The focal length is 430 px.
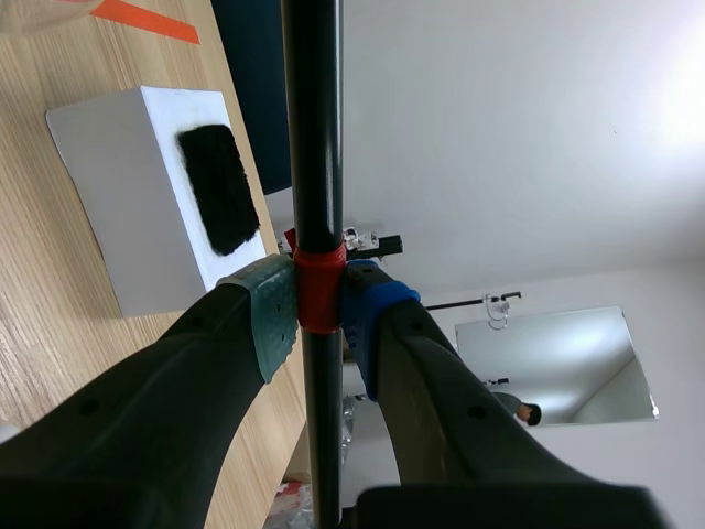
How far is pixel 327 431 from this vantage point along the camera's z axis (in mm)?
142

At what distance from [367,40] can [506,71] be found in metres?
0.47

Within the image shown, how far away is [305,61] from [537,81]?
1594mm

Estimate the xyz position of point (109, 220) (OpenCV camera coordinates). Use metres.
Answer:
(-0.179, -0.029, 0.305)

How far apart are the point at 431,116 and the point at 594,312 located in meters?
1.77

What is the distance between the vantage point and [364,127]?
161.5cm

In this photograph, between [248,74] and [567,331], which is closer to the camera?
[248,74]

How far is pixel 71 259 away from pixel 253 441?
304mm

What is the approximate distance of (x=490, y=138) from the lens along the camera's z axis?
1.66 metres

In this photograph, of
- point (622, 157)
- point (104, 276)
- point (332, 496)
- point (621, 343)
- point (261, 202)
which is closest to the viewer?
point (332, 496)

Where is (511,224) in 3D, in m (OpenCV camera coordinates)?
(0.758, -0.189, 2.146)

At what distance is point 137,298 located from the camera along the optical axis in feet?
1.06

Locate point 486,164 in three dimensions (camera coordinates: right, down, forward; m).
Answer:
(0.526, -0.404, 1.786)

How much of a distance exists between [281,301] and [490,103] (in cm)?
160.4

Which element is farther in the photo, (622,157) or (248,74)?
(622,157)

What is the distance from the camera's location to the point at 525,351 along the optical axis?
2.69m

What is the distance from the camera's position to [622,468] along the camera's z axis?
7.362 feet

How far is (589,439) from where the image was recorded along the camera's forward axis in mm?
2346

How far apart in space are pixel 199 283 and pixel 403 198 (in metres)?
1.71

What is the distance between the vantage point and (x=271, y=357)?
0.355ft

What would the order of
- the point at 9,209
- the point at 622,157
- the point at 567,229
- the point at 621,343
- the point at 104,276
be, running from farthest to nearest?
the point at 621,343 > the point at 567,229 > the point at 622,157 > the point at 104,276 > the point at 9,209

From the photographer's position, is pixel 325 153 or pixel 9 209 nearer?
pixel 325 153

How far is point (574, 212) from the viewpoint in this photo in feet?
6.80
